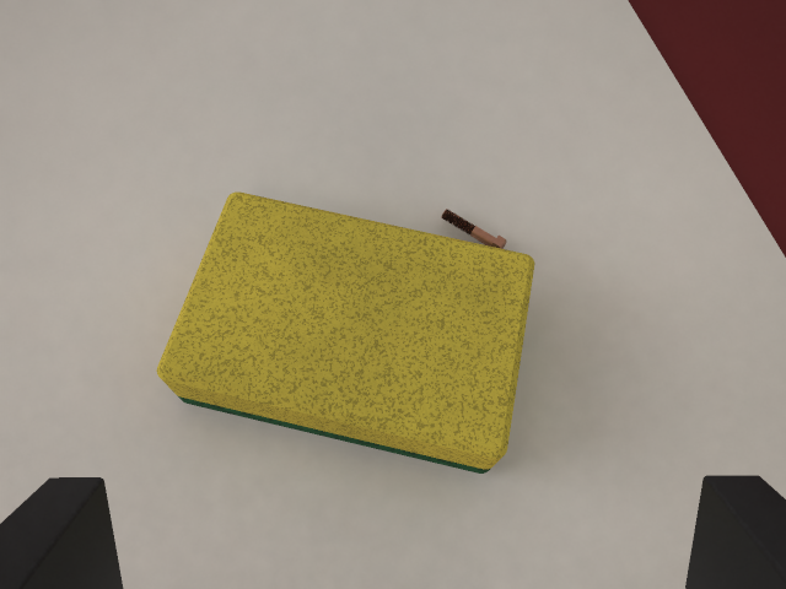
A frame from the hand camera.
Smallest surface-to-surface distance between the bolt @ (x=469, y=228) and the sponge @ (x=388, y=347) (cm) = 1.0
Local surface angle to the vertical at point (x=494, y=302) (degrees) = 90
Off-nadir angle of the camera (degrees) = 25
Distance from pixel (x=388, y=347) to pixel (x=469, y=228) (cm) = 6.2
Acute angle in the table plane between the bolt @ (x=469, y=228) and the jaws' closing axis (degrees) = 35
